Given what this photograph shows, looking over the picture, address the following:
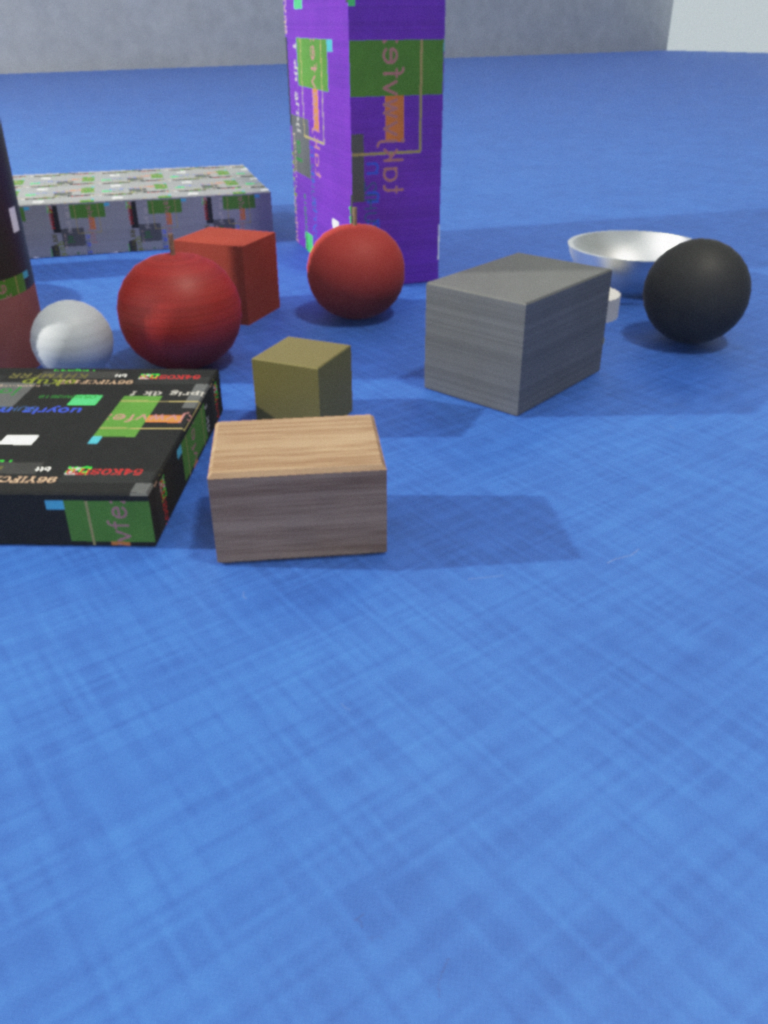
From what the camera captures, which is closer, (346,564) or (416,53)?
(346,564)

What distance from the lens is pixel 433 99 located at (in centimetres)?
54.2

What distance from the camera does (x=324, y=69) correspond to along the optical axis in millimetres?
562

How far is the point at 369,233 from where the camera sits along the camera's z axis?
49.6 cm

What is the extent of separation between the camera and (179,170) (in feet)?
2.588

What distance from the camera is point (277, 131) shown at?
1427mm

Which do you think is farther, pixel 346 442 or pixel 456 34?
pixel 456 34

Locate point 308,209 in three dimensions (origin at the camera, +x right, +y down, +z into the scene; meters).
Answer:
(-0.058, -0.234, 0.658)

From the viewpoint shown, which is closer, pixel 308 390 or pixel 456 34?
pixel 308 390

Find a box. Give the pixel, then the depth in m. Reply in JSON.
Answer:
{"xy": [515, 330], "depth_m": 0.377}

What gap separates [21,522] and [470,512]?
160 mm

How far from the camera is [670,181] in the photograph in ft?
3.173

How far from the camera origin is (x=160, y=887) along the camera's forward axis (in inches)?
7.15

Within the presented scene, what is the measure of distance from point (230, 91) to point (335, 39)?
1.940m

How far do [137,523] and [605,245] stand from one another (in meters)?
0.437

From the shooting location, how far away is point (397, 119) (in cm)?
54.0

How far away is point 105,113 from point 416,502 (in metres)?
1.714

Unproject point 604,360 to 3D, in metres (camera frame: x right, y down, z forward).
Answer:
(0.119, -0.082, 0.461)
